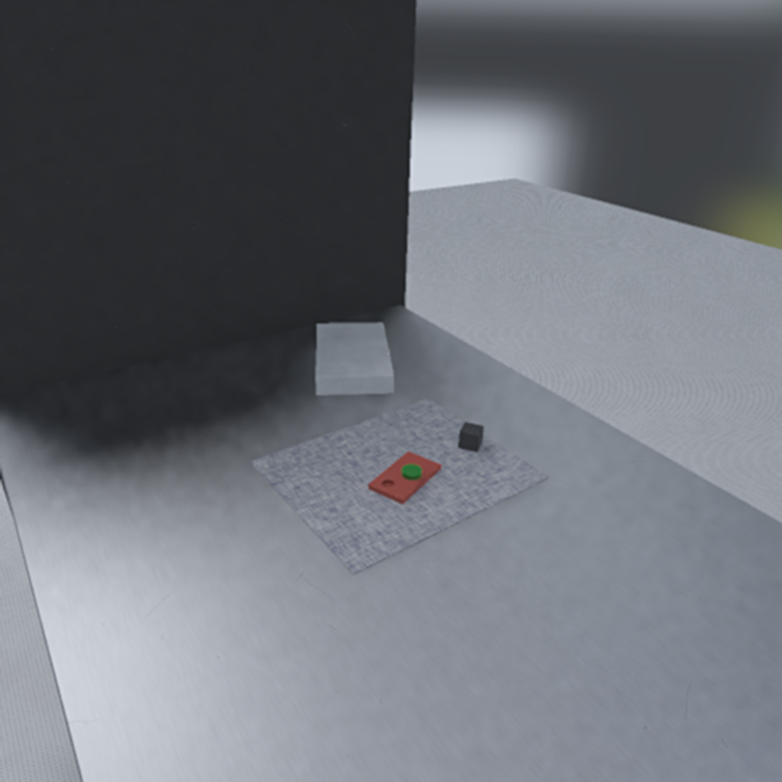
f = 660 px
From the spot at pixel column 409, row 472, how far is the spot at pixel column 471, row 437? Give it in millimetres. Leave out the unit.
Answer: 117
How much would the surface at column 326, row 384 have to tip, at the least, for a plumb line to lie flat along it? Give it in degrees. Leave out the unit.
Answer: 1
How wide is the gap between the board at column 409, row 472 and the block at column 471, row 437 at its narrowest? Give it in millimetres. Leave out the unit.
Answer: 58
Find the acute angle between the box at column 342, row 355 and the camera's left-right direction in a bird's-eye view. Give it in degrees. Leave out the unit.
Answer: 85
